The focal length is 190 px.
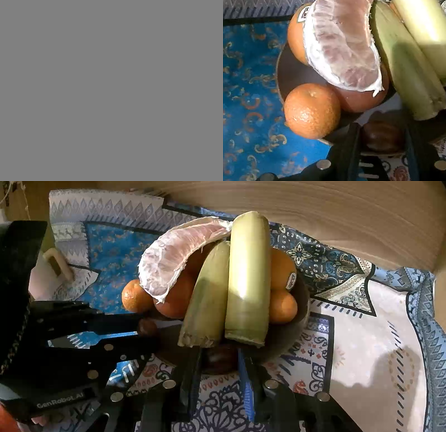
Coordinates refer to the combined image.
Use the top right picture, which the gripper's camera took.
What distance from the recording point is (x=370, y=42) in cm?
12.6

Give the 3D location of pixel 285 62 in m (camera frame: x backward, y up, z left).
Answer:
(-0.182, 0.026, 0.048)

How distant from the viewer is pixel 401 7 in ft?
0.471

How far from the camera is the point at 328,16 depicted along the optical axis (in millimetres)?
119

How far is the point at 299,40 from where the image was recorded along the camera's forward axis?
159mm

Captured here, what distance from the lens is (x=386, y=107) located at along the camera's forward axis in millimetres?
158

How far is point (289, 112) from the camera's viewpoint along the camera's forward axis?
0.117 metres

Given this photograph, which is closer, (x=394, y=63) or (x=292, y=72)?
(x=394, y=63)

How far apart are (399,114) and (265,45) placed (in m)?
0.175

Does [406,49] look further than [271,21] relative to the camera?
No

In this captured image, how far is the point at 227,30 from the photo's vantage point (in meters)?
0.175

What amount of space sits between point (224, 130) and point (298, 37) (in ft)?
0.366

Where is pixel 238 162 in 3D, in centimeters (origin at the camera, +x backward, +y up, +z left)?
(-14.5, -6.1, 8.7)

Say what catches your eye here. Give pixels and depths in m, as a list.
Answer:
- dark bowl (284, 79): 0.171 m
- small dark brown fruit (383, 135): 0.114 m
- peeled pomelo segment (344, 41): 0.116 m

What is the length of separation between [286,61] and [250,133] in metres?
0.076

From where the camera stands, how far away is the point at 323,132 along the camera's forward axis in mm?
118

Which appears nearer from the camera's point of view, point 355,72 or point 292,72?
point 355,72

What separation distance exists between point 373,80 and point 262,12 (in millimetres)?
172
